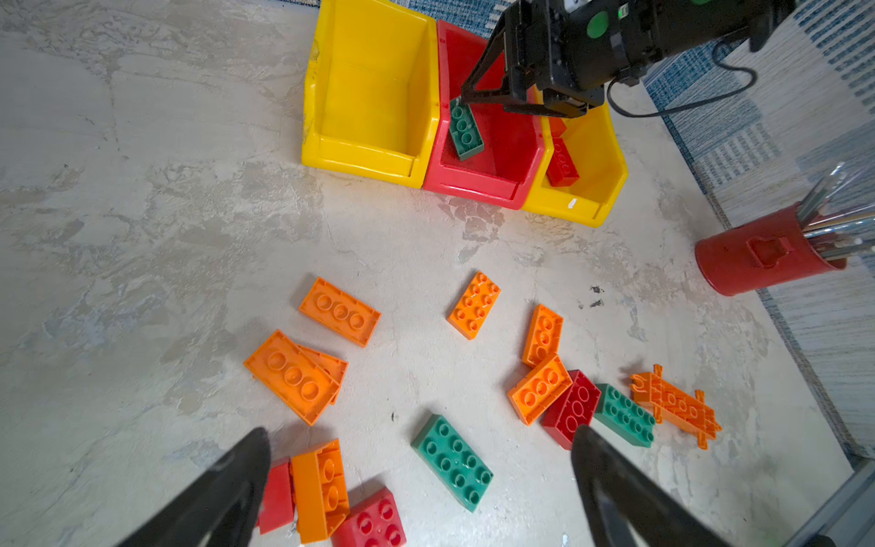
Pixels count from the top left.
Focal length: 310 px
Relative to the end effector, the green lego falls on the right.
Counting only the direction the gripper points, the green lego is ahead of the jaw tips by 92 mm.
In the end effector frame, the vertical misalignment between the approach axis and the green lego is 157 mm down.
